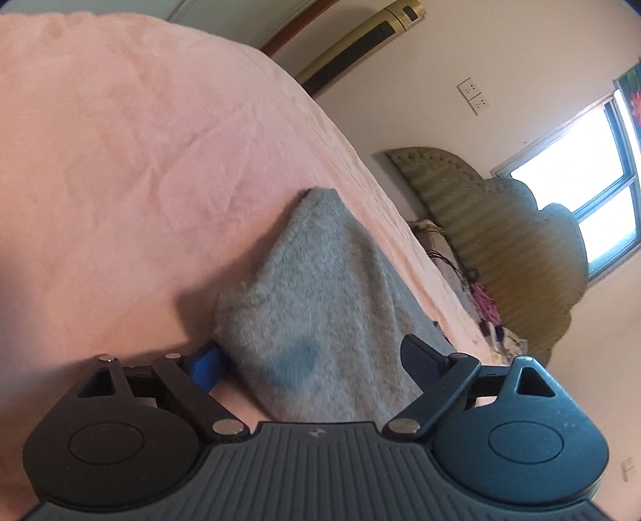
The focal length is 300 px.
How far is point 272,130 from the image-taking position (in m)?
0.329

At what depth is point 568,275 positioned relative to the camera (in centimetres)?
135.8

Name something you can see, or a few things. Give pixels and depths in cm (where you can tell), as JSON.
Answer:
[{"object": "grey knit garment", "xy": [317, 305]}, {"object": "pink bedsheet", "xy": [120, 160], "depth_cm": 13.9}]

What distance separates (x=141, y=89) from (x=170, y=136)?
5.9cm

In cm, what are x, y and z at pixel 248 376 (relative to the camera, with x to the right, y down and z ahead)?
(-3.2, 5.0, 13.5)

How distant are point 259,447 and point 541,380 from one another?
0.085 m

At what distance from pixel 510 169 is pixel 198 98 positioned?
151.3 cm

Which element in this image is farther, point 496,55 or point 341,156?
point 496,55

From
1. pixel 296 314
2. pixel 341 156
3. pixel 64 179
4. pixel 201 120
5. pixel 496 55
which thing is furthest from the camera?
pixel 496 55

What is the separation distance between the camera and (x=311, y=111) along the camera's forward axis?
540 mm

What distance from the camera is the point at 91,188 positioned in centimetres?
11.8

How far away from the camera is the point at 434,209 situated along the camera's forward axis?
137.0 cm

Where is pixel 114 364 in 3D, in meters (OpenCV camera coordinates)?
(-0.069, 0.032, 0.083)

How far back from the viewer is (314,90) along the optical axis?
3.537 ft

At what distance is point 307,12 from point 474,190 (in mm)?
1182

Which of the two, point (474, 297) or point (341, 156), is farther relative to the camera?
point (474, 297)

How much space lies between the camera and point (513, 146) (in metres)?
1.167

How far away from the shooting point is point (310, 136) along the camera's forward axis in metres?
0.435
